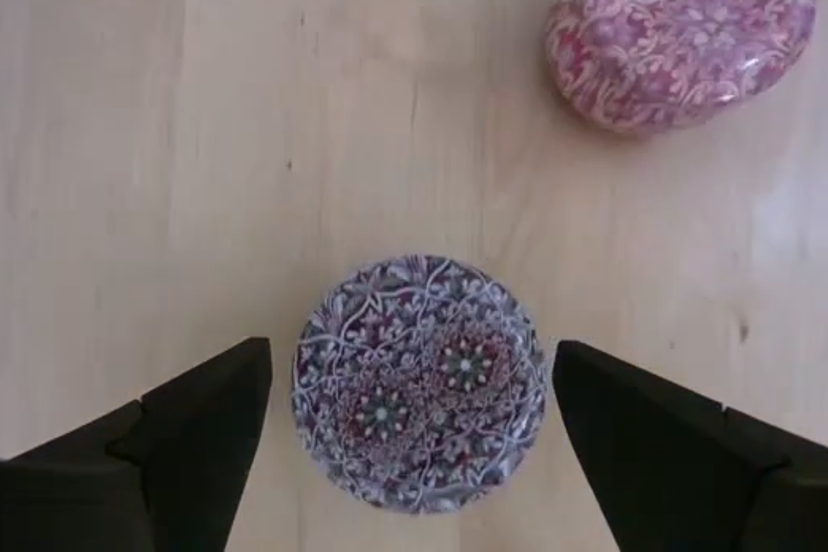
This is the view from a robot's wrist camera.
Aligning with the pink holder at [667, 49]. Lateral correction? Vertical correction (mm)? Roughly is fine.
Roughly 65 mm to the right and 64 mm up.
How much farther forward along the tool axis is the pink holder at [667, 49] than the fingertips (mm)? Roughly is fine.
Around 42 mm to go.
